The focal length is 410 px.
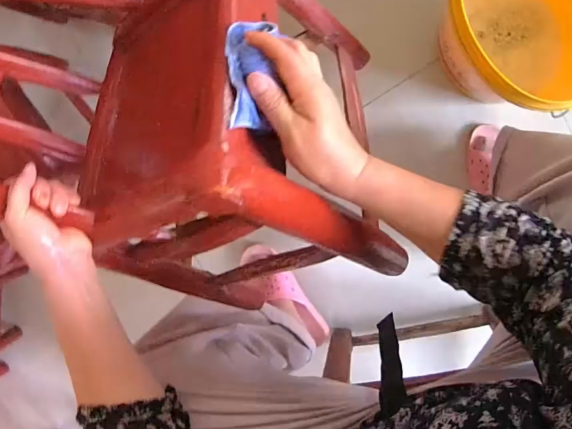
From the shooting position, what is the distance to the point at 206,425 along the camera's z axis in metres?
0.377

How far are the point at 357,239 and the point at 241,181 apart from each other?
0.158 metres

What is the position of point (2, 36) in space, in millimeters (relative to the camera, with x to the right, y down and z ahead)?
(-798, -488, 874)

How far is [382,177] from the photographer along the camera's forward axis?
1.041 feet

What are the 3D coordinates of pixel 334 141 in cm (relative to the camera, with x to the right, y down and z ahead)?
(3.7, -5.5, 30.5)

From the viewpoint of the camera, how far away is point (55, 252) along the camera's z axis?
0.320 metres

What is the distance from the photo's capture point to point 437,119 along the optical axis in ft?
2.419

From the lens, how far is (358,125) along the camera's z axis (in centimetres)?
51.1

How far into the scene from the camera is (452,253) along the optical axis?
313 millimetres

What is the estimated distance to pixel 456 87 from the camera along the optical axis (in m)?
0.671

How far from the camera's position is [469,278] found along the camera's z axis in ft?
1.032

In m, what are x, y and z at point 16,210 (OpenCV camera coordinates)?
(-0.237, 0.002, 0.307)

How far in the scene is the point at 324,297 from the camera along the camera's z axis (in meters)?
0.817
